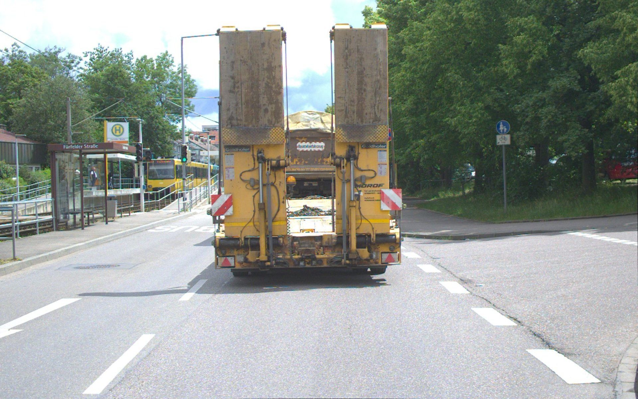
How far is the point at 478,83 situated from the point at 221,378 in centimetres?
2687

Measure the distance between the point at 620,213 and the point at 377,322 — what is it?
18308 mm

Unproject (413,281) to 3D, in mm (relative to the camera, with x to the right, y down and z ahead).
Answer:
(1363, 1204, 16016)

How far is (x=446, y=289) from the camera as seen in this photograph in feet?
49.0

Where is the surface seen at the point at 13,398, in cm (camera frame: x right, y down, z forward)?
(-212, 140, 795)

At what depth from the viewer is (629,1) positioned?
29.0 metres

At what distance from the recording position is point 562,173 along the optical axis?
137 ft

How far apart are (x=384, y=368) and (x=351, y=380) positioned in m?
0.53

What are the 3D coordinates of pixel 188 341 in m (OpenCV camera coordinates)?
(-1.18, 1.34, 10.51)

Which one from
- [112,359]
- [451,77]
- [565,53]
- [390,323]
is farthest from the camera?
[451,77]

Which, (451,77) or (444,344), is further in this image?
(451,77)

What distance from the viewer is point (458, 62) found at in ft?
123

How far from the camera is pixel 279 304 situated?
527 inches

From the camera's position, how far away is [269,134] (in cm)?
1473

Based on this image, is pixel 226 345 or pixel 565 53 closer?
pixel 226 345

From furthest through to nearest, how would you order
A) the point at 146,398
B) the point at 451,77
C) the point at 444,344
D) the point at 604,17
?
the point at 451,77 → the point at 604,17 → the point at 444,344 → the point at 146,398

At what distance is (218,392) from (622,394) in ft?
9.35

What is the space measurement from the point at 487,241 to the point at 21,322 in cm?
1408

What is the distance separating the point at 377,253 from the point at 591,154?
23266 mm

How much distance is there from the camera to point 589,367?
8.88 metres

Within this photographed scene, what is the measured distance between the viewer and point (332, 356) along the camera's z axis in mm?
9633

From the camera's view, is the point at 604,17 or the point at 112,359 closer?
the point at 112,359

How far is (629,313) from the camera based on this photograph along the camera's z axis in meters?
11.7
